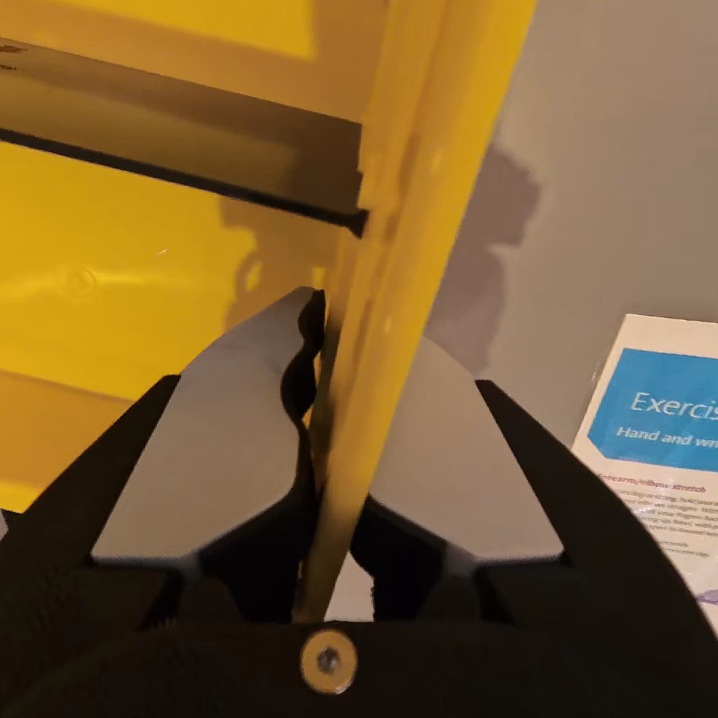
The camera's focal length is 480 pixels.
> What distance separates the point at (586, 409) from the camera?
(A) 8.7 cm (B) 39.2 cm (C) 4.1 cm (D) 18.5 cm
D
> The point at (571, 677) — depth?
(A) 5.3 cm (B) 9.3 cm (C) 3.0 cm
A
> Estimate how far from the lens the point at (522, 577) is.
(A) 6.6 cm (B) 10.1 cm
A
